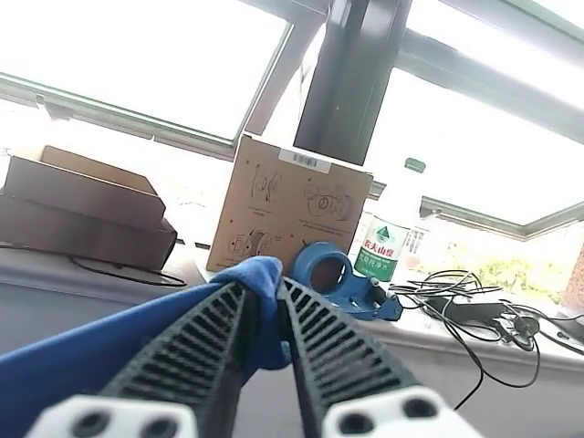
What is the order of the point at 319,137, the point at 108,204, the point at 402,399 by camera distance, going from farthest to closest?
the point at 319,137 > the point at 108,204 > the point at 402,399

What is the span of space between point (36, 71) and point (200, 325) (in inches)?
25.81

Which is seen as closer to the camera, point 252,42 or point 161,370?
point 161,370

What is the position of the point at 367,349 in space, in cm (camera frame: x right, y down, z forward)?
(1.8, 3.1, 9.4)

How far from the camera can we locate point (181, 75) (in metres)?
0.648

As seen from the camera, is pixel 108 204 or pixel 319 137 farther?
pixel 319 137

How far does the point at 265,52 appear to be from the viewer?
0.640 metres

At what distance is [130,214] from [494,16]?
1.586 ft

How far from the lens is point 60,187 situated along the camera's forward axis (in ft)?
1.186

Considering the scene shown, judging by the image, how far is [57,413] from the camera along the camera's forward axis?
2.84 inches

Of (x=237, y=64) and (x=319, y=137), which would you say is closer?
(x=319, y=137)

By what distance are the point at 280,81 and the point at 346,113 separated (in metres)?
0.139

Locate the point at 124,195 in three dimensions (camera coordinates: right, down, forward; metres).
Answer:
(-0.148, -0.016, 0.376)

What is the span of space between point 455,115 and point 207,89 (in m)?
0.426

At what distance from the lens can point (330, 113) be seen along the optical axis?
483 mm

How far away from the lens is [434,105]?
698 mm

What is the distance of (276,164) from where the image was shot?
0.423 m

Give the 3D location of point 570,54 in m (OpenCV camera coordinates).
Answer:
(0.379, -0.213, 0.553)

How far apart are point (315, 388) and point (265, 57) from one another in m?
0.626

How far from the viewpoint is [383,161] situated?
2.401 ft

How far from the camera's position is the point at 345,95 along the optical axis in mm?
481

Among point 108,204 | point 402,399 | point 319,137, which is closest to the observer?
point 402,399

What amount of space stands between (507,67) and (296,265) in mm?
410
